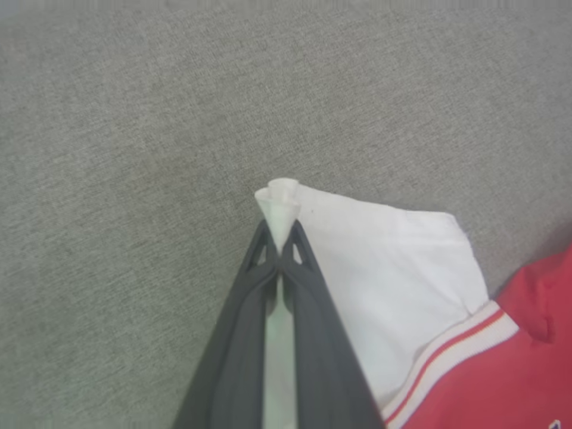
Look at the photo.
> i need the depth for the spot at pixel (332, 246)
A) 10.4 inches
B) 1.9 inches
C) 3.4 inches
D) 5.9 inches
D)
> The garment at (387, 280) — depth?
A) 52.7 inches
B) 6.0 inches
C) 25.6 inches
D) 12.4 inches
B)
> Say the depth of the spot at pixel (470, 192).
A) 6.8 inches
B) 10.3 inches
A)
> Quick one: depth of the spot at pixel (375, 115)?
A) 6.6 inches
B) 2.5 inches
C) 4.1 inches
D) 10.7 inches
A)
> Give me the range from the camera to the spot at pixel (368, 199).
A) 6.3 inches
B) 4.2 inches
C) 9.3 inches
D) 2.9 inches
A)
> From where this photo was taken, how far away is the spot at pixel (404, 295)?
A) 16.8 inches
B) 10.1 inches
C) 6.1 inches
C)
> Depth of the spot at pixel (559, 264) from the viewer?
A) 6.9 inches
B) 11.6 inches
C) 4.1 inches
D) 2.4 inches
A)
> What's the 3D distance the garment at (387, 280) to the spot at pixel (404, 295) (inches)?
0.5 inches
